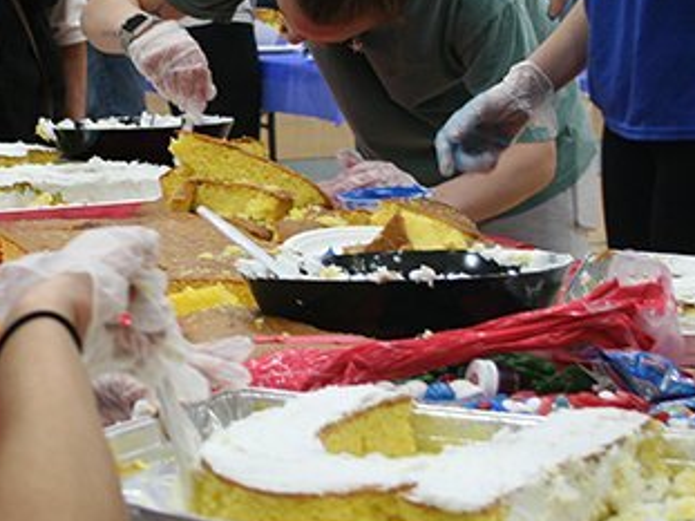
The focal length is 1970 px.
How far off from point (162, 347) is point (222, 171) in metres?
1.37

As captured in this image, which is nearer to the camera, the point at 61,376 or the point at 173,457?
the point at 61,376

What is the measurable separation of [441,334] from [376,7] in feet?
3.38

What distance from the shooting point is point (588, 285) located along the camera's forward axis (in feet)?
6.08

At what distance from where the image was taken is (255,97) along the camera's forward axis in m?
5.75

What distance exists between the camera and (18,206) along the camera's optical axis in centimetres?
262

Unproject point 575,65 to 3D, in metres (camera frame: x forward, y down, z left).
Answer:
(2.53, -0.25, -0.29)

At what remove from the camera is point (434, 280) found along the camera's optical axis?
70.0 inches

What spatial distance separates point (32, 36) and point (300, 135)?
6.46m

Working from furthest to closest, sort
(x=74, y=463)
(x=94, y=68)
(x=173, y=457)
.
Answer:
(x=94, y=68) → (x=173, y=457) → (x=74, y=463)

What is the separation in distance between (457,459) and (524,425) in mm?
131

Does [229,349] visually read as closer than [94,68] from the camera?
Yes

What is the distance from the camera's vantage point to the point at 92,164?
112 inches

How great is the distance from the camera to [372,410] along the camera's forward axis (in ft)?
4.45

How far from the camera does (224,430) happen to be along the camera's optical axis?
4.33 ft

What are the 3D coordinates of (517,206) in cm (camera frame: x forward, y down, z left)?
(276, -7, -23)

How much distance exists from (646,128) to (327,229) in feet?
1.28

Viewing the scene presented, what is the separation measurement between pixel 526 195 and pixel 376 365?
104 cm

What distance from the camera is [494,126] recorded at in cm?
250

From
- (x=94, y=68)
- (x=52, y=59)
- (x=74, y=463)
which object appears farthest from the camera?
(x=94, y=68)

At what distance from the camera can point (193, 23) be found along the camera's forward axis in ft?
18.7

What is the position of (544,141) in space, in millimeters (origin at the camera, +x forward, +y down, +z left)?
(2597, -155, -255)

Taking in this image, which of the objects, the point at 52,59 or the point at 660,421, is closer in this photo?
the point at 660,421
